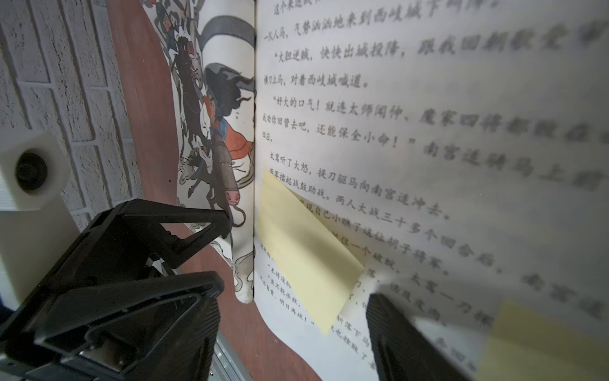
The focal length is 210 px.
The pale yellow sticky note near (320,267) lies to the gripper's right.
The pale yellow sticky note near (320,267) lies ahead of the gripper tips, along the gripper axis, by 2.2 centimeters.
